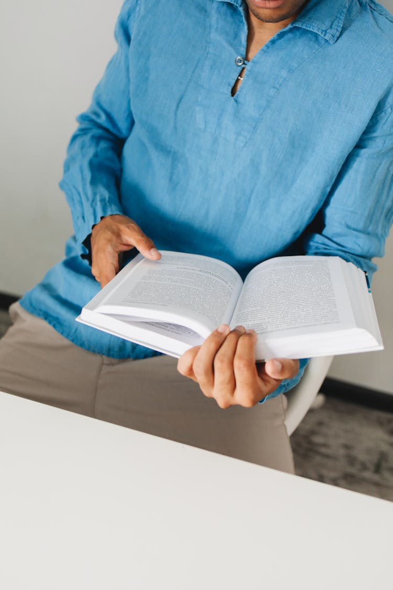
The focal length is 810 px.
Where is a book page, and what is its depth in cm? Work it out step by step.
Location: (177, 289)
Edges: (105, 297), (241, 287)
Size in the image = sqrt((241 - 105)^2 + (297 - 287)^2) = 136 px
Real size: about 13.9 cm
Depth = focal length * real size / size in the image = 810 * 13.9 / 136 = 82.8 cm
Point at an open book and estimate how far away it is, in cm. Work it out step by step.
Location: (256, 302)
Edges: (91, 300), (374, 310)
Size in the image = sqrt((374 - 91)^2 + (310 - 300)^2) = 283 px
Real size: about 27.7 cm
Depth = focal length * real size / size in the image = 810 * 27.7 / 283 = 79.3 cm
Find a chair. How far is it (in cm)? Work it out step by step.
Location: (305, 392)
Edges: (286, 429), (324, 356)
Size in the image = sqrt((324 - 286)^2 + (429 - 356)^2) = 82 px
Real size: about 10.0 cm
Depth = focal length * real size / size in the image = 810 * 10.0 / 82 = 98.8 cm
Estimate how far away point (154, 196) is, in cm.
102.9
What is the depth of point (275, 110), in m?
0.954
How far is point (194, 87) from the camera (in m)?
0.978
